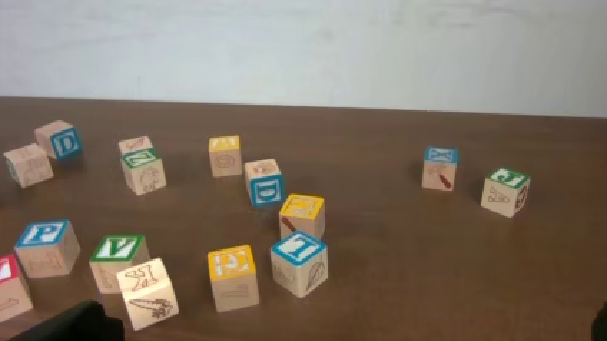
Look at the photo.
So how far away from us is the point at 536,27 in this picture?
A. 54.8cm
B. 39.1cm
A
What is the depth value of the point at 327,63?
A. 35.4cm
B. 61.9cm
B
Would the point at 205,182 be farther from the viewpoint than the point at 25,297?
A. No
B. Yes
B
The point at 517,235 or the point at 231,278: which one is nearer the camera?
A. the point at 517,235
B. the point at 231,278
B
